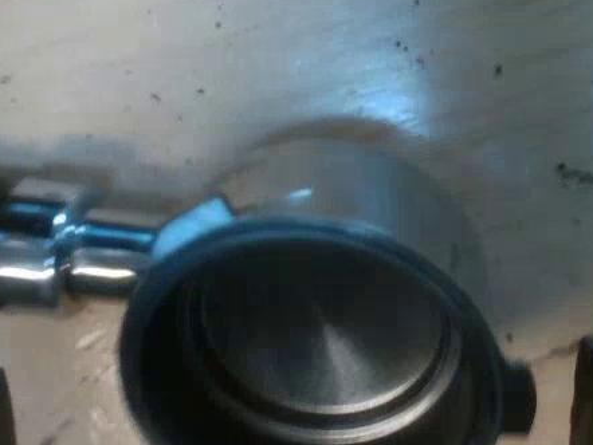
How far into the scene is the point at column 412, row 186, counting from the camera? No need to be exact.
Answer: 13 centimetres
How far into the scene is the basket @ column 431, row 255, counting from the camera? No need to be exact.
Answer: 11 centimetres
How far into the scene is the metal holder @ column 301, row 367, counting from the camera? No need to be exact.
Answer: 15 centimetres
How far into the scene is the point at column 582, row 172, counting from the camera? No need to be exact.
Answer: 15 centimetres
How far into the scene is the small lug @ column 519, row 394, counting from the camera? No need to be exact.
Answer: 12 centimetres
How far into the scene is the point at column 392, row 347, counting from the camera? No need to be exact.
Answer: 14 centimetres
